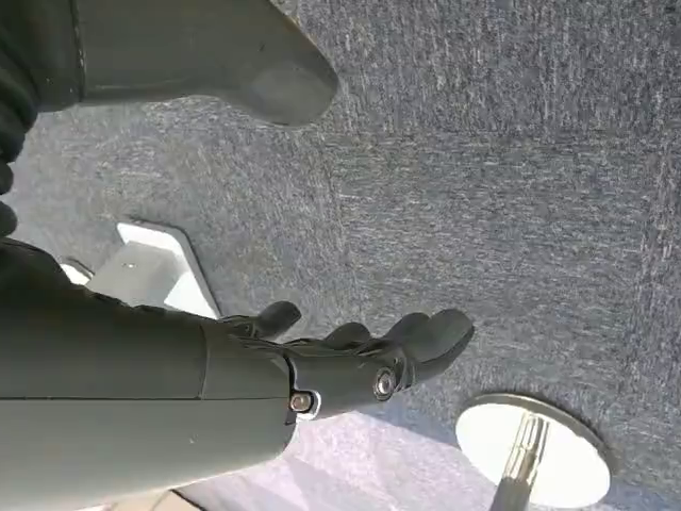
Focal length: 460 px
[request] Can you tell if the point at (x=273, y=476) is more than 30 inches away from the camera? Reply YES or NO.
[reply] YES
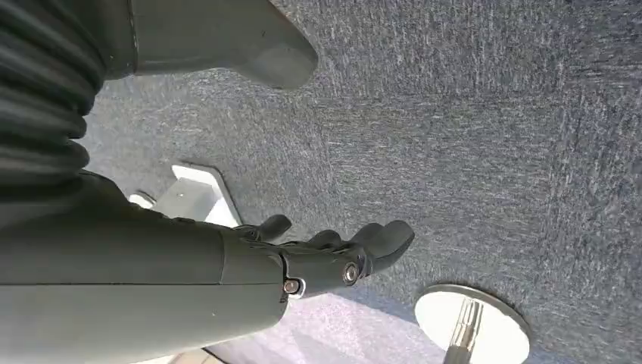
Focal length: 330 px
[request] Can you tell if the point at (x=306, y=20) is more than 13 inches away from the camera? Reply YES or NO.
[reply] YES
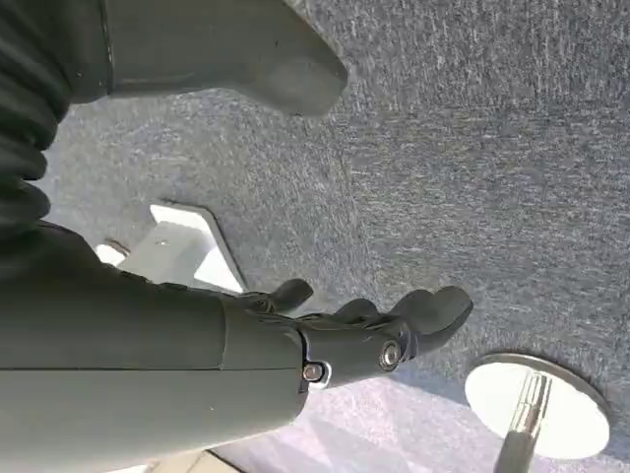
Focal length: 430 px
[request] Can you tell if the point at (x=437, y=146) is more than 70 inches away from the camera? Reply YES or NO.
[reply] NO
